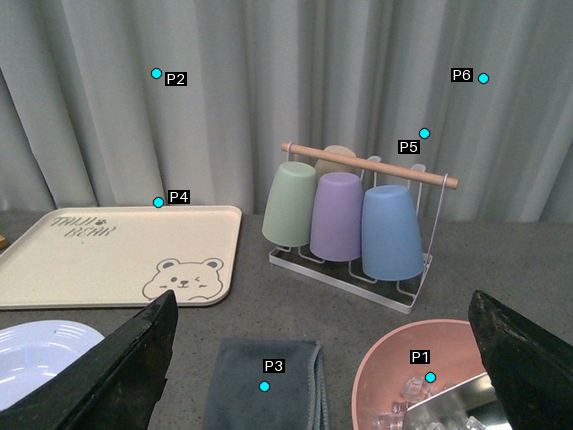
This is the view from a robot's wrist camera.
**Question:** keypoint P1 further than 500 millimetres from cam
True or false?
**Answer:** false

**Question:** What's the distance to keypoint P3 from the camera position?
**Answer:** approximately 372 millimetres

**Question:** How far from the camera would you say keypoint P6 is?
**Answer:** approximately 597 millimetres

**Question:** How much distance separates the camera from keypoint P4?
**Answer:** approximately 714 millimetres

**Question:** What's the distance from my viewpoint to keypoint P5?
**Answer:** approximately 636 millimetres

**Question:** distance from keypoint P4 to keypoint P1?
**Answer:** approximately 573 millimetres

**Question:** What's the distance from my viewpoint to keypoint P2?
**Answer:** approximately 597 millimetres

